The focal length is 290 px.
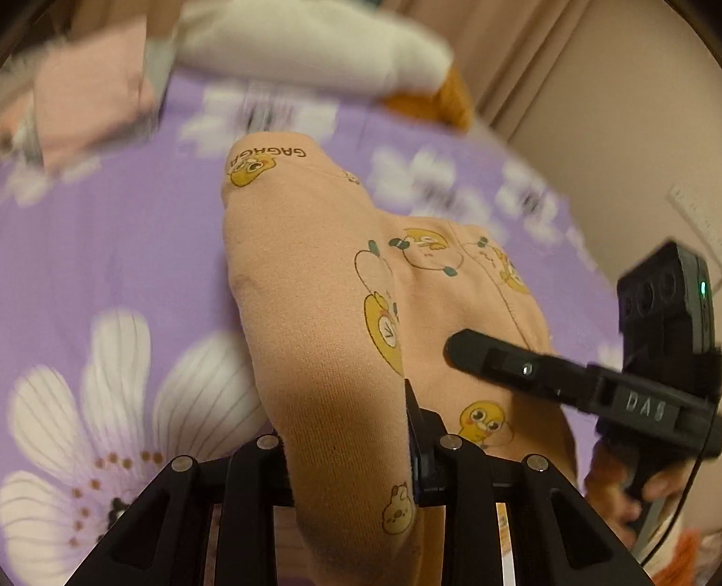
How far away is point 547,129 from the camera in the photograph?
1.025m

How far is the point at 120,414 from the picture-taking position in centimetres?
10.3

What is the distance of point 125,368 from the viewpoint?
11.9 centimetres

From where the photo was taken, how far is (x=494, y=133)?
125.4 centimetres

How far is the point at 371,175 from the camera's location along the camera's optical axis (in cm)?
36.9

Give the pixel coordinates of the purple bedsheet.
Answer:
(102,273)

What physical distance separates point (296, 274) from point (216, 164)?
0.911ft

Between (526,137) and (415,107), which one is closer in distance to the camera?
(415,107)

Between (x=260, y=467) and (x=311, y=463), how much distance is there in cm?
1.6

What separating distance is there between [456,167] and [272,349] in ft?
1.634

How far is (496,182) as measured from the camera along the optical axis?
503 millimetres

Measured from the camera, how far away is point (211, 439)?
116 mm

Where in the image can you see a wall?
[621,108]

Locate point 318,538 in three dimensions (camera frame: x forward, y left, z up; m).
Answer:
(0.057, 0.011, -0.065)

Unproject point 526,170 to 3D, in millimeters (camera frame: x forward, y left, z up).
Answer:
(558, -385, 293)

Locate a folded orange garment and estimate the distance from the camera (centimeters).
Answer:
(314,273), 8.3 centimeters

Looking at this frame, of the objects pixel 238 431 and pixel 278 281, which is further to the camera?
pixel 238 431

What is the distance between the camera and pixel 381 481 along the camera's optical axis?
0.063 meters

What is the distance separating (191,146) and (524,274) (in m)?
0.465

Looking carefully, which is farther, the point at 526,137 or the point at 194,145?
the point at 526,137
